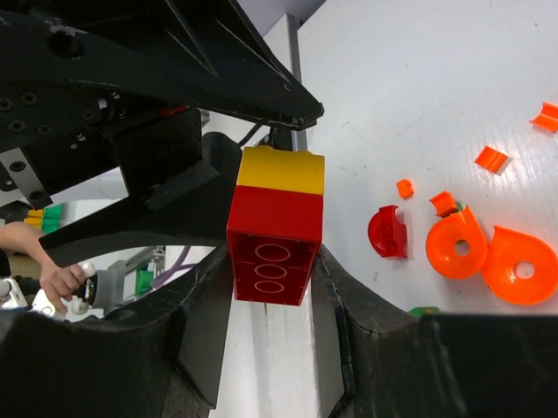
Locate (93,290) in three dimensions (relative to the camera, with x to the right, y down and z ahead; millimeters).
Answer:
(-519, 226, 976)

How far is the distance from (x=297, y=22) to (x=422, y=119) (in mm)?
329

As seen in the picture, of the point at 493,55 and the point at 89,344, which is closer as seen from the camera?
the point at 89,344

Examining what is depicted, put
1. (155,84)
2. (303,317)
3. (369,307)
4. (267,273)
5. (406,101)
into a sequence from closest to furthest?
(369,307)
(155,84)
(267,273)
(406,101)
(303,317)

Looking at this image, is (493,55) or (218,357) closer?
(218,357)

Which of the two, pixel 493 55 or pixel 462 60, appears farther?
pixel 462 60

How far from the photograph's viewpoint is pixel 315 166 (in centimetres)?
12.7

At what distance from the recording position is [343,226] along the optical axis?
392 millimetres

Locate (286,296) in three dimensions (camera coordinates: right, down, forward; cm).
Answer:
(0.3, 3.9, 15.7)

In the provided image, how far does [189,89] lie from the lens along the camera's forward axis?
0.110m

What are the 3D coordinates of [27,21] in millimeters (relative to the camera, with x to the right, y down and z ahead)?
(-69, -52, 96)

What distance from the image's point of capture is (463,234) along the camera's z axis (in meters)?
0.260

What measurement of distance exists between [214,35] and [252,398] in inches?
19.30

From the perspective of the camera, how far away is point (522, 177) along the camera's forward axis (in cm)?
25.3

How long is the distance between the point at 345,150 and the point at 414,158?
95 mm

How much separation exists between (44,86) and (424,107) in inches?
12.13

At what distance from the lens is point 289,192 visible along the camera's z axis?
121 mm

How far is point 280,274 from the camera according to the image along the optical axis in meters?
0.140

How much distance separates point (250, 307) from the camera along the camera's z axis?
0.530 metres

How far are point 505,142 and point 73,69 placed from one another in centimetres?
28.9

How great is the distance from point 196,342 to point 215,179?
0.442ft

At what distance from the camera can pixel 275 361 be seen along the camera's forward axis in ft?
1.453

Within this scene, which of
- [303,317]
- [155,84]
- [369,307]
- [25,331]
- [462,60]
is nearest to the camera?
[25,331]
